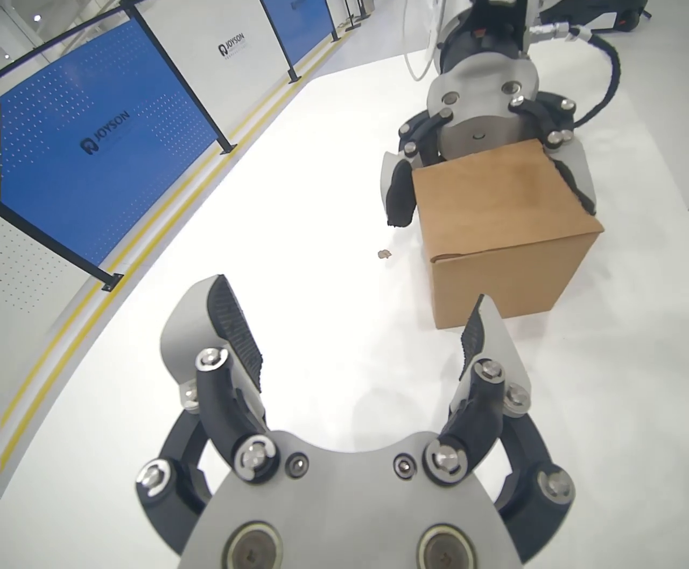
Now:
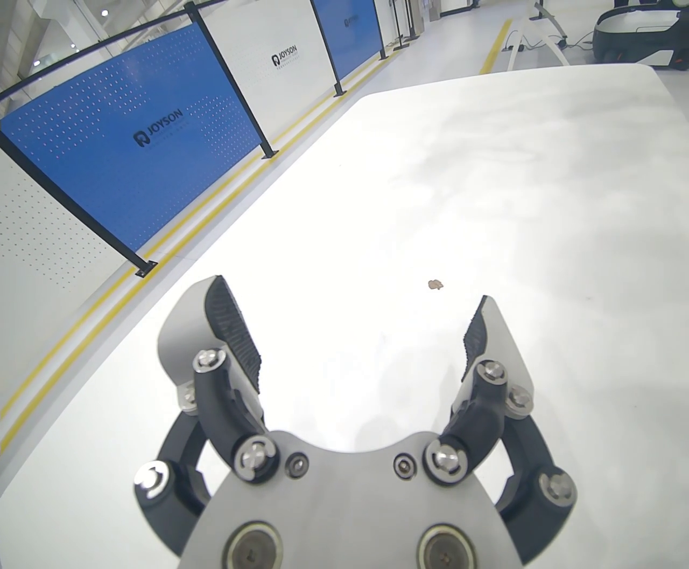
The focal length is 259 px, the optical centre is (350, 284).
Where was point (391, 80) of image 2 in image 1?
[345, 60]
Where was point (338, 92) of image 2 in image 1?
[292, 79]
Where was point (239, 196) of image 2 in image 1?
[202, 196]
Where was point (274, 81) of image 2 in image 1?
[224, 71]
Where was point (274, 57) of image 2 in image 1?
[221, 47]
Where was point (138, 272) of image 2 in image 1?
[104, 287]
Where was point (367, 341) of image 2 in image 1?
[321, 312]
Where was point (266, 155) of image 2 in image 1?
[224, 150]
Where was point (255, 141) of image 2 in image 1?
[211, 136]
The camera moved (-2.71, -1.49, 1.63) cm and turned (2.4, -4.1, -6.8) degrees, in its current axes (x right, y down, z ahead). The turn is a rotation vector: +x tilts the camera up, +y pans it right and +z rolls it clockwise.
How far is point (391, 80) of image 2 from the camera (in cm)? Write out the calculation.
Same point in image 1: (345, 60)
Lens distortion: too large to triangulate
Estimated depth ≈ 280.2 cm
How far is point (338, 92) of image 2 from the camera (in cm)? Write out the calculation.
Same point in image 1: (292, 79)
Lens distortion: too large to triangulate
Estimated depth ≈ 291.9 cm
